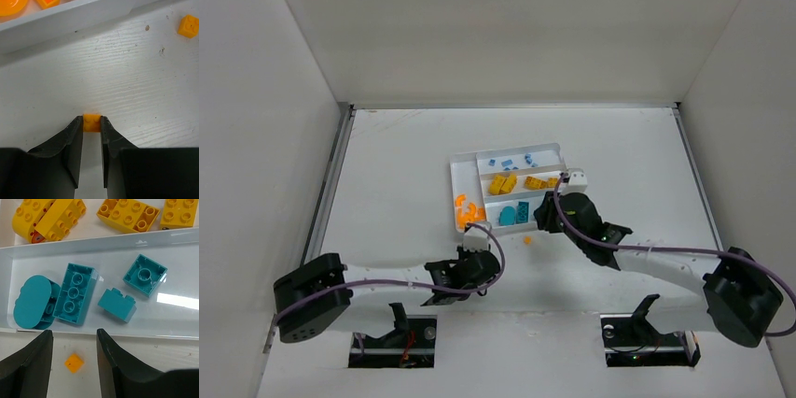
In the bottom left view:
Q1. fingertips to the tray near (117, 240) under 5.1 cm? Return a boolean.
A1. false

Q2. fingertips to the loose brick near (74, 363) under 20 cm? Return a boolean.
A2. true

